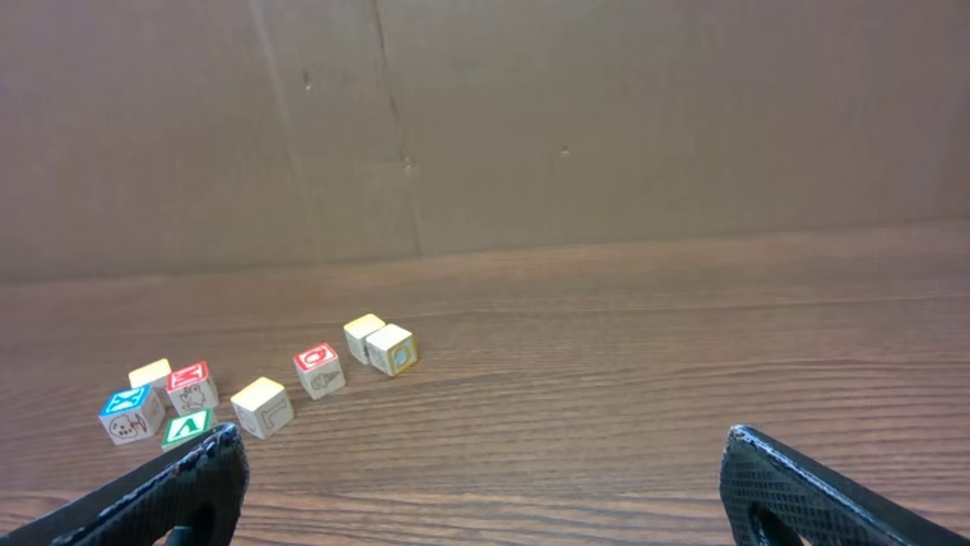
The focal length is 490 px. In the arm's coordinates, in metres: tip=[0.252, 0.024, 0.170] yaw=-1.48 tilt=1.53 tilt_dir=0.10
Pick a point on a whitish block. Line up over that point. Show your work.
Whitish block: at (132, 411)
Where the gripper would land: below the image
Error right in the image ~ -0.293 m
Error up in the image ~ 0.216 m
Image right, in the arm's axes = (cos(yaw), sin(yaw)) = (cos(-1.48), sin(-1.48)) = (0.091, -0.996)
Image up, in the arm's axes = (-sin(yaw), cos(yaw)) = (0.996, 0.091)
Move = error right * image right + error up * image up = -0.293 * (0.091, -0.996) + 0.216 * (0.996, 0.091) = (0.188, 0.311) m
Goal = tip + move = (0.252, 0.024) + (0.188, 0.311) = (0.440, 0.335) m
Length of the move = sqrt(0.188**2 + 0.311**2) = 0.363 m
Already lined up (within 0.02 m)? 0.363 >= 0.02, so no
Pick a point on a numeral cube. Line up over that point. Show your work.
Numeral cube: at (391, 349)
Where the gripper would land: below the image
Error right in the image ~ -0.097 m
Error up in the image ~ 0.269 m
Image right, in the arm's axes = (cos(yaw), sin(yaw)) = (cos(-1.48), sin(-1.48)) = (0.091, -0.996)
Image up, in the arm's axes = (-sin(yaw), cos(yaw)) = (0.996, 0.091)
Move = error right * image right + error up * image up = -0.097 * (0.091, -0.996) + 0.269 * (0.996, 0.091) = (0.259, 0.121) m
Goal = tip + move = (0.252, 0.024) + (0.259, 0.121) = (0.511, 0.145) m
Length of the move = sqrt(0.259**2 + 0.121**2) = 0.286 m
Already lined up (within 0.02 m)? 0.286 >= 0.02, so no
